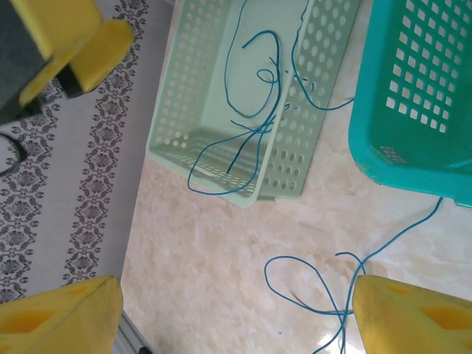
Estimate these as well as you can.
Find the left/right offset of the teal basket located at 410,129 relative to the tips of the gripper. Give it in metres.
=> 0.119 metres to the right
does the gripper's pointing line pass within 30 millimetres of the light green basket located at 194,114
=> No
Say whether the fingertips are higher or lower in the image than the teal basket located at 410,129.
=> Lower
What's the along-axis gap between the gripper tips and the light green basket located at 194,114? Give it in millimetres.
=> 411 millimetres
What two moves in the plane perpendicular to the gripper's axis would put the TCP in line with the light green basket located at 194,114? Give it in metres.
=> 0.068 metres to the left; 0.039 metres down
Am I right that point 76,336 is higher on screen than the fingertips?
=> No
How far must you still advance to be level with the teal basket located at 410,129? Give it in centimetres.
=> 12.4 centimetres
